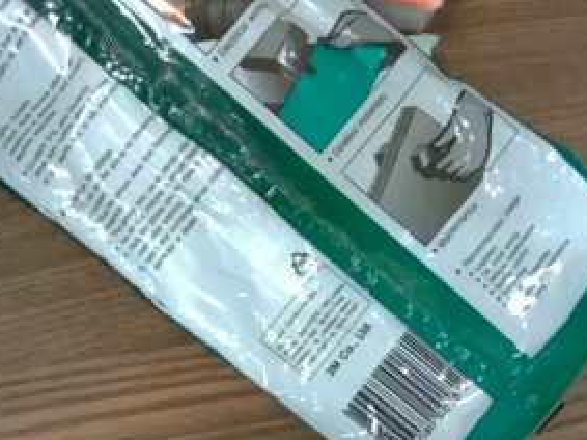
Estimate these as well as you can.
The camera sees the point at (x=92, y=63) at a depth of 219 mm.
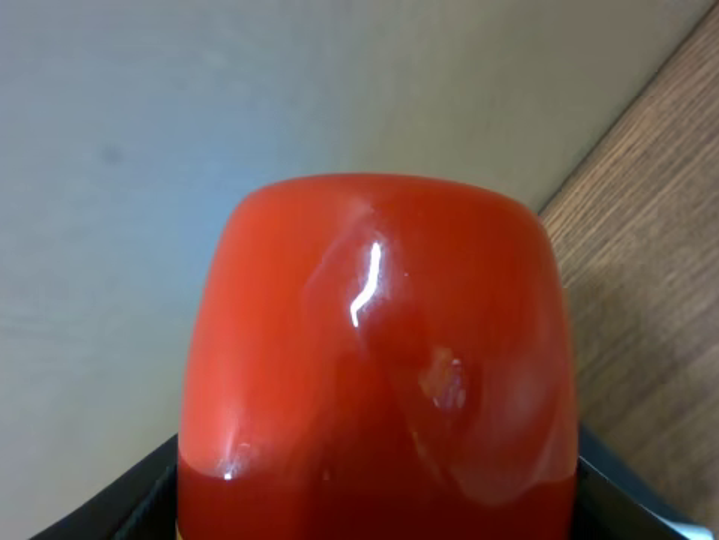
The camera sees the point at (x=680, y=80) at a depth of 230 mm.
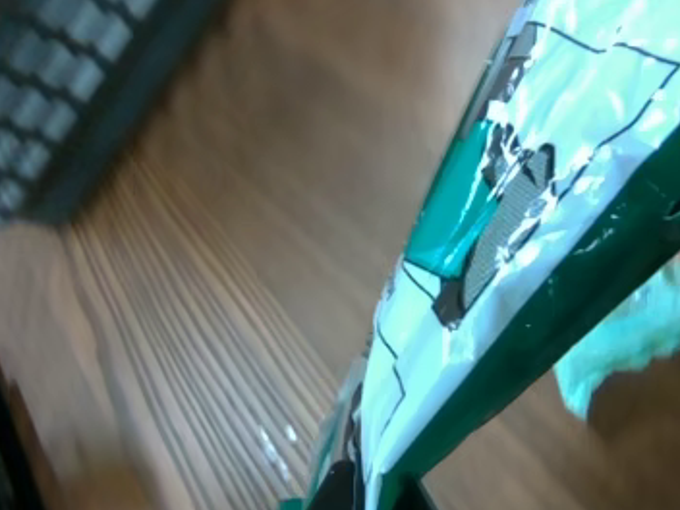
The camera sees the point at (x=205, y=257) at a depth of 407 mm.
